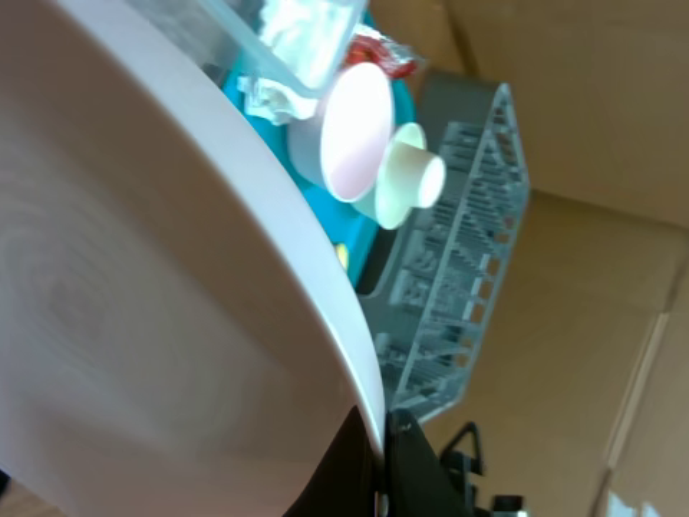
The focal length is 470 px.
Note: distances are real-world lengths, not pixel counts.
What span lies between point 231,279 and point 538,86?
0.73 meters

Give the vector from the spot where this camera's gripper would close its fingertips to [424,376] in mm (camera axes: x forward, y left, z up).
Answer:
(771, -144, -188)

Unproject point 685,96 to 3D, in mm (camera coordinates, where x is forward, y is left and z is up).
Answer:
(585, -455, 216)

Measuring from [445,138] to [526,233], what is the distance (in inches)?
26.87

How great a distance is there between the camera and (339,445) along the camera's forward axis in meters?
0.07

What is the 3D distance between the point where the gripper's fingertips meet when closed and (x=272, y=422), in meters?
0.04

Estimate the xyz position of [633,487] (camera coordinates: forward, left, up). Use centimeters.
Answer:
(97.4, -64.0, -50.7)

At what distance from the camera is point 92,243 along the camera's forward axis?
0.12 m

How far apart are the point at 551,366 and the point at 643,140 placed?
0.58m

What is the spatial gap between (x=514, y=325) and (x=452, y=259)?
382mm

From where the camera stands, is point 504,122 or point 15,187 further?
point 504,122

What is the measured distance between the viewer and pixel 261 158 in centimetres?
7.1

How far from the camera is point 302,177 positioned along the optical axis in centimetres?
42.8

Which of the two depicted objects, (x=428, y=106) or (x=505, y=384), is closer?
(x=428, y=106)

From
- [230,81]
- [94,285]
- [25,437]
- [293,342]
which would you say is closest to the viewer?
[293,342]

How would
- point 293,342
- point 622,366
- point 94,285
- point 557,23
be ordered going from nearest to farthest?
point 293,342, point 94,285, point 557,23, point 622,366

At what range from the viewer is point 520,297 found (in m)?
1.15

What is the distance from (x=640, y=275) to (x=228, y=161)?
4.013ft

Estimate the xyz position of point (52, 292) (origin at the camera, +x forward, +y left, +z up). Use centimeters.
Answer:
(13.2, 7.9, -0.9)

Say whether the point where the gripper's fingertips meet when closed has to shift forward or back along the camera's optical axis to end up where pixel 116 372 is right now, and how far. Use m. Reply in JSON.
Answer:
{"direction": "forward", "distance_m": 0.047}

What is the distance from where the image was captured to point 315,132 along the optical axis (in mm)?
363

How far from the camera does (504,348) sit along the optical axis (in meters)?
1.14

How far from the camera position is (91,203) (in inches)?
4.36

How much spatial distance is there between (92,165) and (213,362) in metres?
0.06

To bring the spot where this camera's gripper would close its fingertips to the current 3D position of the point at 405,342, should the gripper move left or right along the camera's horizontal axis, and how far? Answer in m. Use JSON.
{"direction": "right", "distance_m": 0.070}

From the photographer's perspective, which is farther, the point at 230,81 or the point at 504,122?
the point at 504,122

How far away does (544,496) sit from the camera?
104.0 cm
